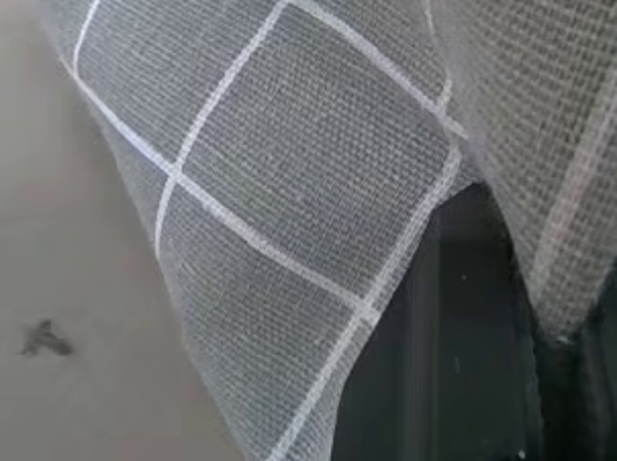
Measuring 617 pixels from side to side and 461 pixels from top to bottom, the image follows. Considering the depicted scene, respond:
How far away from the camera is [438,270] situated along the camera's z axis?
66 mm

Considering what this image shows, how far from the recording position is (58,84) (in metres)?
0.193

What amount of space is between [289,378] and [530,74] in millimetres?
64

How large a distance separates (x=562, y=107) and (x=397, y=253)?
0.046 metres

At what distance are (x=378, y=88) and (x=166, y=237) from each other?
49 millimetres

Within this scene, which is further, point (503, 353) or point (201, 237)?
point (201, 237)

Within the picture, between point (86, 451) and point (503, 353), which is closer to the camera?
point (503, 353)

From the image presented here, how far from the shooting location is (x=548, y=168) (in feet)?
0.209

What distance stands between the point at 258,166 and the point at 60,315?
4.2 cm

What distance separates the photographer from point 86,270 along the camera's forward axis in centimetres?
14.9

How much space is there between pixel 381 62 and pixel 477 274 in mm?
54

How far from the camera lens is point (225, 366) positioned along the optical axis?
125mm

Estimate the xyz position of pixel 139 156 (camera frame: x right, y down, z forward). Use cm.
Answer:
(-3.0, -1.4, 15.1)

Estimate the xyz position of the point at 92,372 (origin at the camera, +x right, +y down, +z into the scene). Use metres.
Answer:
(-0.032, 0.021, 0.133)

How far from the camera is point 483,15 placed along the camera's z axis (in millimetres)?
70

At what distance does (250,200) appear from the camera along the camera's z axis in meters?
0.128

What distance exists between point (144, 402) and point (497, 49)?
84 mm

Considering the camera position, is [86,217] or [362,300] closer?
[362,300]

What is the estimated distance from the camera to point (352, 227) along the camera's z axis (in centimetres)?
11.2

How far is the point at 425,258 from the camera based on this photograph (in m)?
0.068

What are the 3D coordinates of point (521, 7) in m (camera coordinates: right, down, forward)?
(0.018, -0.019, 0.065)

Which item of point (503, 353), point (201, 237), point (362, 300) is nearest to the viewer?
point (503, 353)

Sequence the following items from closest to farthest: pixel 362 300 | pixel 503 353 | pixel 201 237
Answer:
1. pixel 503 353
2. pixel 362 300
3. pixel 201 237
